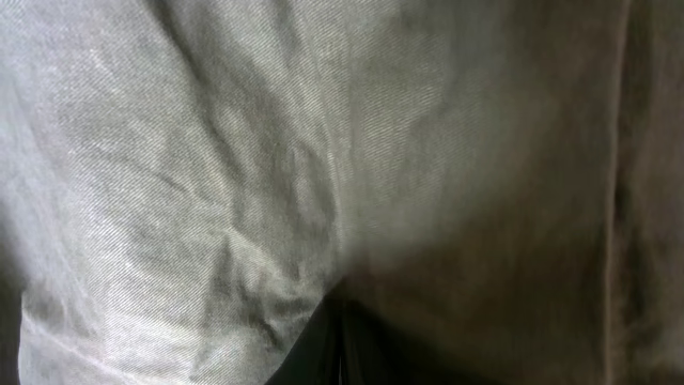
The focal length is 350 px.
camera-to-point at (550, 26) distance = 6.7 centimetres
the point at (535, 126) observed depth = 7.3 centimetres
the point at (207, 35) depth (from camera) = 7.9 centimetres
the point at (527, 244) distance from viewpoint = 8.0 centimetres
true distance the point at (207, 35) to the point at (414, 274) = 7.5 centimetres
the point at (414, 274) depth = 8.6 centimetres
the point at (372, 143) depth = 8.1 centimetres
